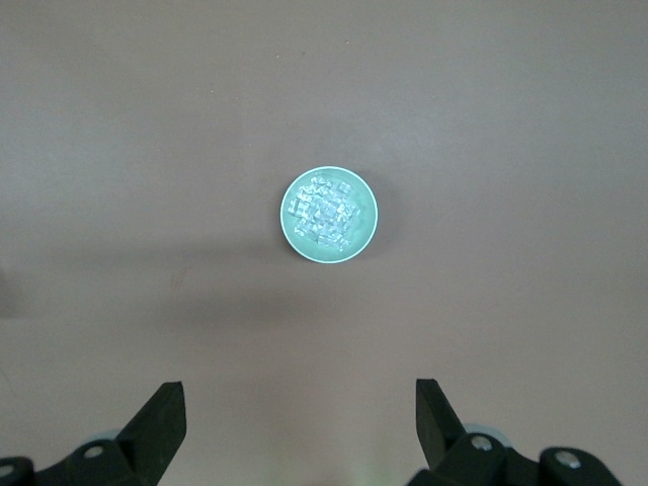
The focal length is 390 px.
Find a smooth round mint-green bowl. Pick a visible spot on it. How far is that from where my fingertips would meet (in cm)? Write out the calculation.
Where the fingertips would meet: pixel (300, 387), depth ≈ 16.4 cm
Smooth round mint-green bowl: pixel (366, 223), depth ≈ 56.4 cm
Ahead = object depth - fingertip depth = 56.4 - 16.4 = 40.0 cm
Right of the fingertips ≈ 6.8 cm
Down from the fingertips ≈ -9.0 cm
Total distance = √(ahead² + right² + down²) = √(40.0² + 6.8² + (-9.0)²) = 41.6 cm
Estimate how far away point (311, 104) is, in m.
0.570
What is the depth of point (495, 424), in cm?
64.7
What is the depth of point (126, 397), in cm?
64.8
